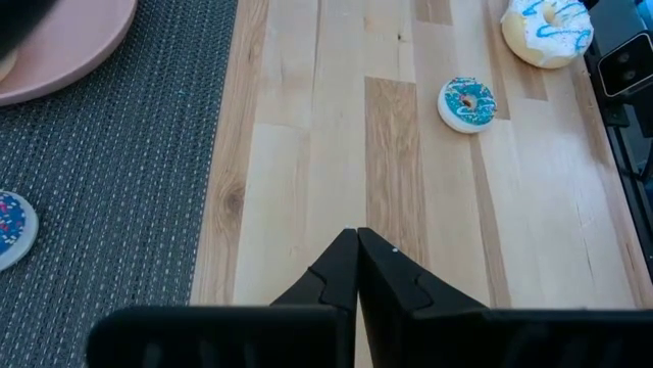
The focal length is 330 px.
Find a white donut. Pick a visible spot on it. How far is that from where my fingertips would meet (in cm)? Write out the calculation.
Where the fingertips would meet: at (359, 245), depth ≈ 11.0 cm
White donut: at (18, 220), depth ≈ 18.9 cm
Ahead = object depth − fingertip depth = 18.9 − 11.0 = 7.9 cm
Right of the fingertips ≈ -18.9 cm
Down from the fingertips ≈ 0.0 cm
Total distance = √(ahead² + right² + down²) = √(7.9² + (-18.9)² + 0.0²) = 20.5 cm
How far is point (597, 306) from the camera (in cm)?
24.6
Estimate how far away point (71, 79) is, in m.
0.219
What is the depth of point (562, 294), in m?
0.245
